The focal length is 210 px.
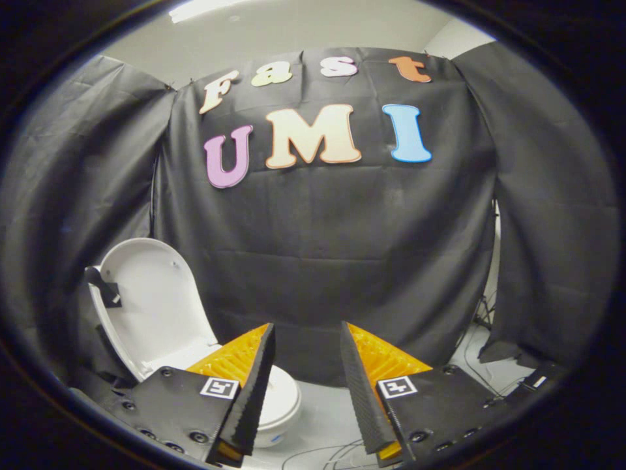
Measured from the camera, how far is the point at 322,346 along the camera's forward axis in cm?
79.7

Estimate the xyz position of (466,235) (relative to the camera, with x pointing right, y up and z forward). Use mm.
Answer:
(582, 6, 662)

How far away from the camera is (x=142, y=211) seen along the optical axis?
0.742 m

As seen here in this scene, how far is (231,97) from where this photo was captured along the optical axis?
2.477 ft

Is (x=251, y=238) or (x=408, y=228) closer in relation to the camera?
(x=408, y=228)

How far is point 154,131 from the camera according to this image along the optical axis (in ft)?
2.487

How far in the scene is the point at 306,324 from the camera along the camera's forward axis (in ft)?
2.634

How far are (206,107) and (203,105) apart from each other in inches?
1.88

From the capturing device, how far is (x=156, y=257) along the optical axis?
47.4 centimetres

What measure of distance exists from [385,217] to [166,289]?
29.03 inches

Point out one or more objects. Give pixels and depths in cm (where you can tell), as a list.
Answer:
- stand leg (484,320)
- white toilet lid (155,300): 44.7 cm

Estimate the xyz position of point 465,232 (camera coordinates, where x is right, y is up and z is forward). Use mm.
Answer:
(576, 17, 663)

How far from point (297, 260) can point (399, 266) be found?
369 mm

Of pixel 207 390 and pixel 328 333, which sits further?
pixel 328 333

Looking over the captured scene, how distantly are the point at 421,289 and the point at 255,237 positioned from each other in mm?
672

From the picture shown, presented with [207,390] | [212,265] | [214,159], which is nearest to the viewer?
[207,390]

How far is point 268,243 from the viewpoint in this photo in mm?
797

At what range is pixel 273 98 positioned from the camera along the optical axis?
0.716m
